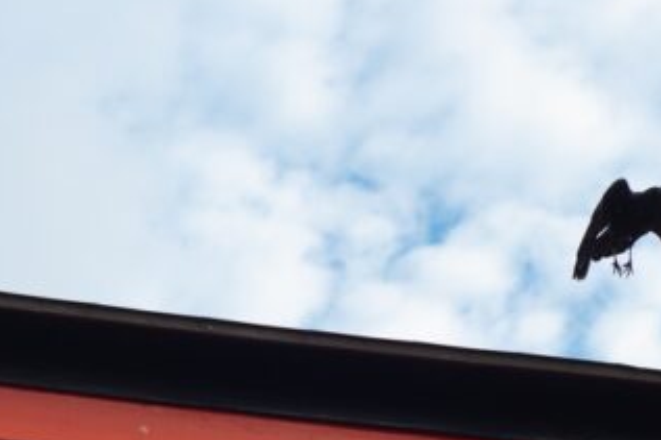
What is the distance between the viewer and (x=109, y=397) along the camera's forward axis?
5008mm

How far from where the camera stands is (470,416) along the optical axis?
17.2 ft

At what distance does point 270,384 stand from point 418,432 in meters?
0.46

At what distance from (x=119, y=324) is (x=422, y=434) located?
0.94 metres

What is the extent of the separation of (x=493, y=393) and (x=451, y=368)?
6.3 inches

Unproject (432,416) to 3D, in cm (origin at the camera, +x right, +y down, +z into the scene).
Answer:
(30, 57, 522)

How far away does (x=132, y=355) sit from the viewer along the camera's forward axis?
504cm

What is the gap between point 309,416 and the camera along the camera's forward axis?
5.12 meters

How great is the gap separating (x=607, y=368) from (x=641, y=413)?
0.19 metres

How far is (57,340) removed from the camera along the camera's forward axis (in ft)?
16.4

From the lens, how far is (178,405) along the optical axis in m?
5.05

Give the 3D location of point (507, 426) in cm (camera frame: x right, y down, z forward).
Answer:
(52, 61, 526)

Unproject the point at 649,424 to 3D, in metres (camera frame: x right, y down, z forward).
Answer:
(0.96, 0.61, 5.35)

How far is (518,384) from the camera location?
524 cm

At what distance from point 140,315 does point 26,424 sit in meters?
0.44

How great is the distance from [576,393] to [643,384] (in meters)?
0.20

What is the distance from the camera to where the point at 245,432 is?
16.6 ft

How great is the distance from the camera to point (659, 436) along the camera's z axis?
17.5 feet
